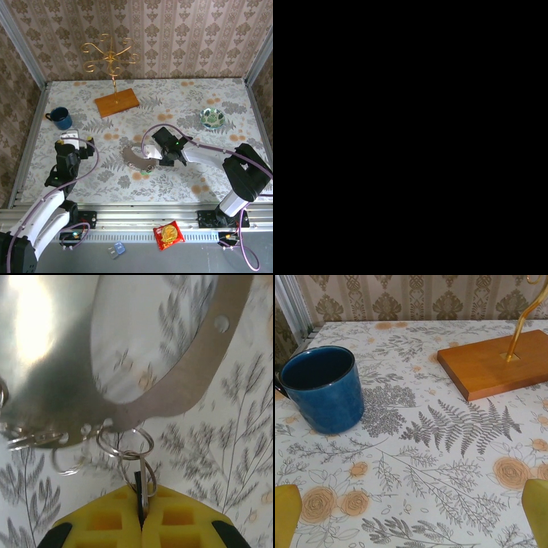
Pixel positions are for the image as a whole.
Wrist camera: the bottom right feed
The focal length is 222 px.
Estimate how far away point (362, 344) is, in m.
0.461
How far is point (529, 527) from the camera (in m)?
0.208
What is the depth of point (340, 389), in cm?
24.6
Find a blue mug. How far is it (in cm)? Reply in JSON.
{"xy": [322, 389], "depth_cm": 23.4}
